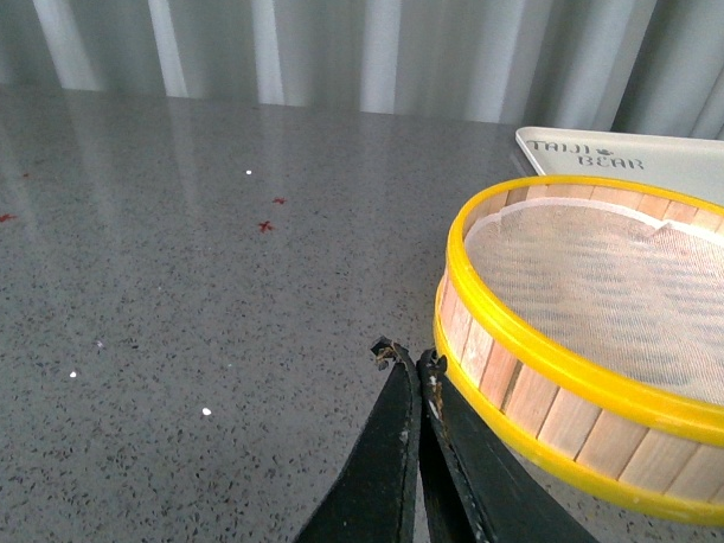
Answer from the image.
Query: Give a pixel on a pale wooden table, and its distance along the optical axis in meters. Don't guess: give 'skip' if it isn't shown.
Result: skip
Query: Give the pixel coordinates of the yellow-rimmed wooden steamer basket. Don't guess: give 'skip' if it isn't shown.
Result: x=602, y=327
